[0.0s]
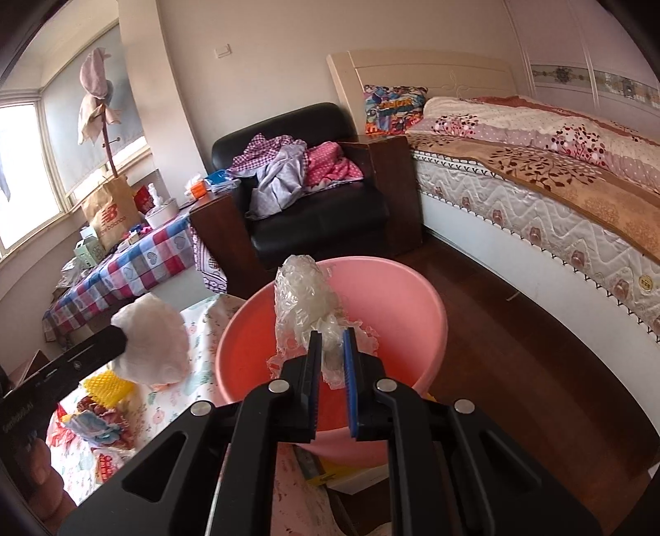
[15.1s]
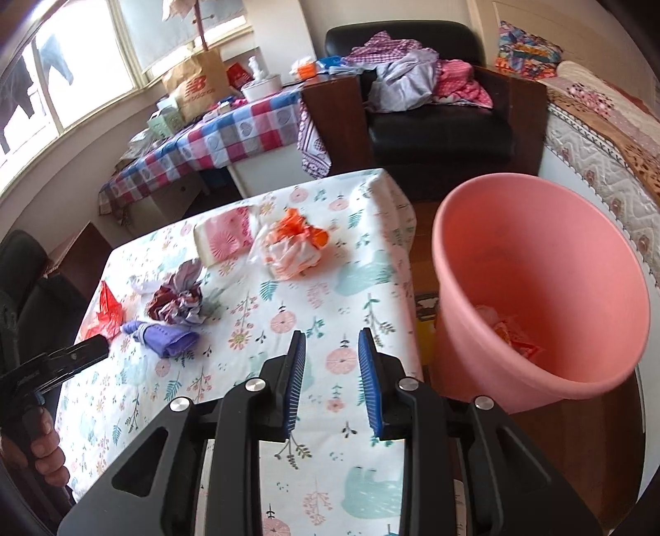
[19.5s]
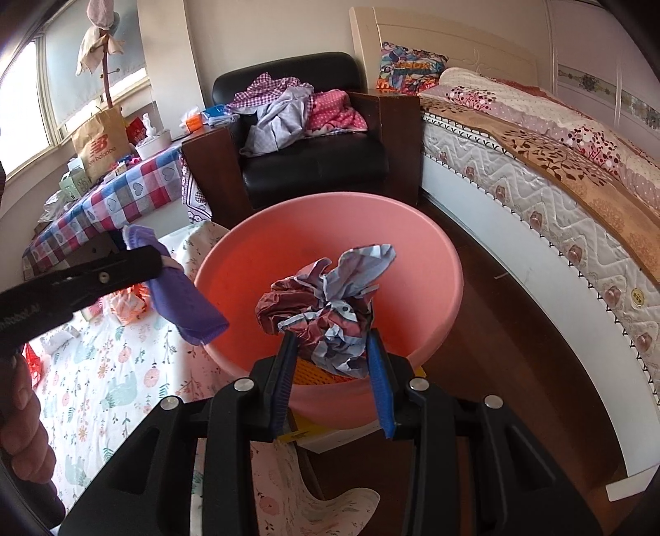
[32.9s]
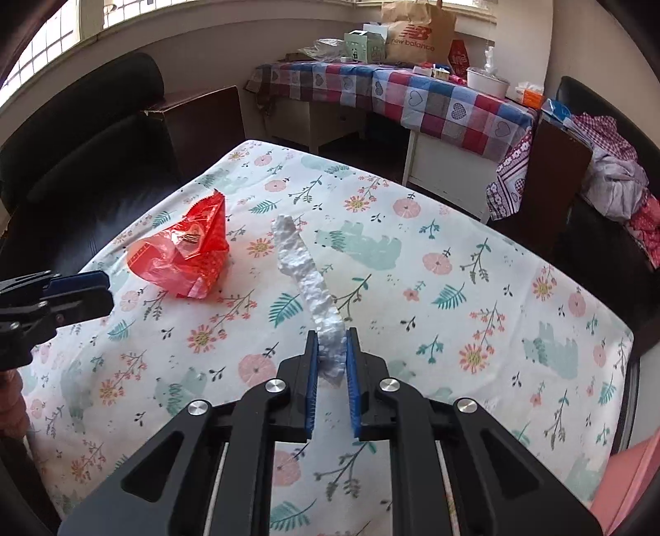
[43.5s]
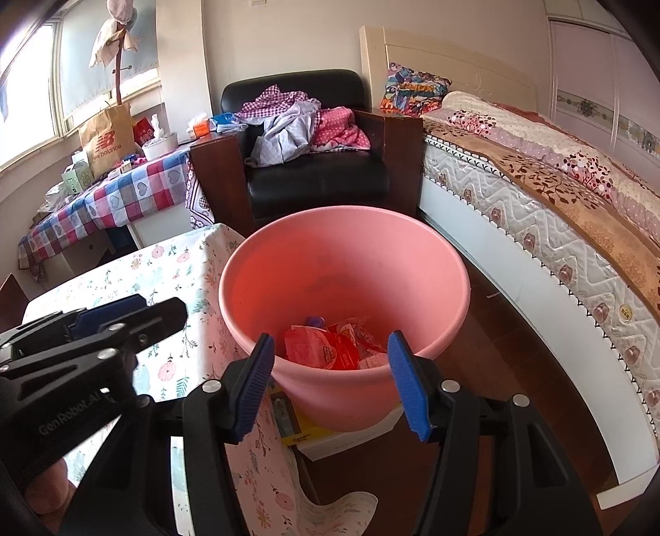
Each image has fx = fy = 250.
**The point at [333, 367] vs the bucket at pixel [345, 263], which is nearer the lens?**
The point at [333, 367]

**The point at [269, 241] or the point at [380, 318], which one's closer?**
The point at [269, 241]

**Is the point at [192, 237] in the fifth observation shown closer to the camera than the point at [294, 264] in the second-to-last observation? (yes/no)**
No

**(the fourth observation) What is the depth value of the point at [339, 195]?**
0.232 metres

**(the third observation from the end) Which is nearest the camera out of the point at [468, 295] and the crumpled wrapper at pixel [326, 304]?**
The crumpled wrapper at pixel [326, 304]

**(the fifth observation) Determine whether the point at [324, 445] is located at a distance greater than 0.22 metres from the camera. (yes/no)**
Yes

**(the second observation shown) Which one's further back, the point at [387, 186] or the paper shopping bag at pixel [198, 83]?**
The paper shopping bag at pixel [198, 83]

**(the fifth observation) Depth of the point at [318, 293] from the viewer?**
0.369 metres

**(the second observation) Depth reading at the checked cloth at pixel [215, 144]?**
0.840 metres

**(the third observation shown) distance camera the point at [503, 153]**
0.548 metres

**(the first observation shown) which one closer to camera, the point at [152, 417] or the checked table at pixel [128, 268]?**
The point at [152, 417]

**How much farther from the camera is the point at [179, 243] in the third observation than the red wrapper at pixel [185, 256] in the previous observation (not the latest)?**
0.156 metres

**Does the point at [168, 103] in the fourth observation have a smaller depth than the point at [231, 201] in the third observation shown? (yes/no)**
Yes

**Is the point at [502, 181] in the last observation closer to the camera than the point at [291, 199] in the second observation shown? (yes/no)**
No

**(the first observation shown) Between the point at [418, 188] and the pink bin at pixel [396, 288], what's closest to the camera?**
The pink bin at pixel [396, 288]

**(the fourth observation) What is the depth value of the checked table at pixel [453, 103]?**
0.588 metres

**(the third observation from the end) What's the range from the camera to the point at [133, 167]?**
0.734 metres

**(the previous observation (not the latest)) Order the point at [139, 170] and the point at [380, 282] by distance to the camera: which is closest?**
The point at [380, 282]

